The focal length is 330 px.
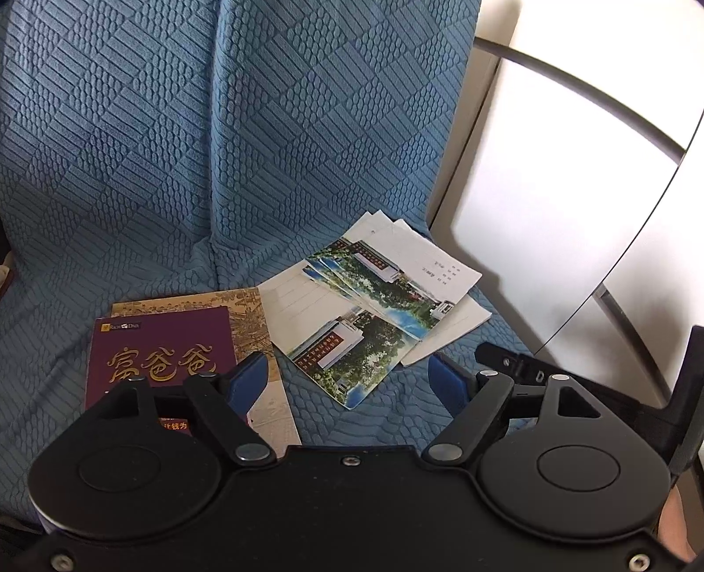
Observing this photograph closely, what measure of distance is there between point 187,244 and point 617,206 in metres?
0.616

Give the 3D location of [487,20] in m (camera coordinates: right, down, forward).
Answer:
(0.259, -0.490, 0.445)

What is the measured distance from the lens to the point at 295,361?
343 millimetres

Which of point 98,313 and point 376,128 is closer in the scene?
point 98,313

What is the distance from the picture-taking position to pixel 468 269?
51.0 centimetres

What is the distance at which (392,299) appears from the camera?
43.0 cm

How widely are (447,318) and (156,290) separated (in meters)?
0.375

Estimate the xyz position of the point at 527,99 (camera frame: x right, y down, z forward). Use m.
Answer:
(0.294, -0.297, 0.433)

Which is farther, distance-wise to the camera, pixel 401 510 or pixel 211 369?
pixel 211 369

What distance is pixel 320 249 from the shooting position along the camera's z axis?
493 millimetres

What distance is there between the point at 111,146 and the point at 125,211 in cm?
9.8

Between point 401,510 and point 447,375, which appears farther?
point 447,375

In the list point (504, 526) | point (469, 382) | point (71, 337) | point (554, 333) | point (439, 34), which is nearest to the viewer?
point (504, 526)

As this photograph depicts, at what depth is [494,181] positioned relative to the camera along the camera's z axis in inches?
21.32

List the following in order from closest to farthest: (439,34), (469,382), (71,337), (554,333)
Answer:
(469,382), (71,337), (439,34), (554,333)

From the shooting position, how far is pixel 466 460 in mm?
56

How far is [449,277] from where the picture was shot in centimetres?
48.6

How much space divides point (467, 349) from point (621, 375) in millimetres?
253

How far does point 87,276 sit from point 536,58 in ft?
2.520

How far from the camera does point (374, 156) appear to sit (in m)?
0.474

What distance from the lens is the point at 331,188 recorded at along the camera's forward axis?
0.489 meters

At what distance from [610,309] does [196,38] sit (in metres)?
0.647

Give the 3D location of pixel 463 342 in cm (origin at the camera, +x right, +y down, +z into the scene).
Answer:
(14.6, 8.7, 40.9)
